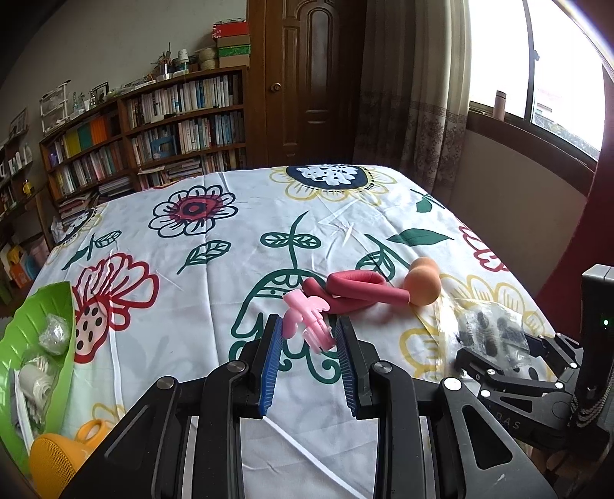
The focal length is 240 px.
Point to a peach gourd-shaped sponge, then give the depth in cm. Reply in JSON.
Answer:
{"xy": [422, 286], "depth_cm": 19.8}

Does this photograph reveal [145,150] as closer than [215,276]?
No

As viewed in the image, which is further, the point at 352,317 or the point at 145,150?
the point at 145,150

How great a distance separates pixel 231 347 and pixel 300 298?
8.3 cm

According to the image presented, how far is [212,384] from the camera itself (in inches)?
2.48

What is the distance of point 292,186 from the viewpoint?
1.268 ft

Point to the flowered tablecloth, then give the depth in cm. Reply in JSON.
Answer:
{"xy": [215, 292], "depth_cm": 21.5}

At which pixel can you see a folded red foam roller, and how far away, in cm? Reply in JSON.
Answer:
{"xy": [357, 293], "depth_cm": 19.7}

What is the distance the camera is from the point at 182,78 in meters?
0.915

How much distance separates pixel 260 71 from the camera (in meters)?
1.167

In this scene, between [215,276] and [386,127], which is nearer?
[215,276]

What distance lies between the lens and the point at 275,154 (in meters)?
1.599

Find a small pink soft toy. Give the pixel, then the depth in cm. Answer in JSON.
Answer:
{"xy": [305, 315], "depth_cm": 13.2}

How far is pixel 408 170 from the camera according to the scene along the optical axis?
1.282 meters

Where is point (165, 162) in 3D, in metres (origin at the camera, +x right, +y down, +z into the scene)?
(-0.901, -0.620, 1.206)

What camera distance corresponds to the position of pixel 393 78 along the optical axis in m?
1.067

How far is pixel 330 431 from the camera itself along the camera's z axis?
0.427 feet

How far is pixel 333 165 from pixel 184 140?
47.90 inches

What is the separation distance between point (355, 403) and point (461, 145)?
137.9 cm

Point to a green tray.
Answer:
[34,326]

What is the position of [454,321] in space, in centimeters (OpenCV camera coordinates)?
(14.6, 6.1, 19.6)

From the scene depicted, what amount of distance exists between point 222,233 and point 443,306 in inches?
10.62
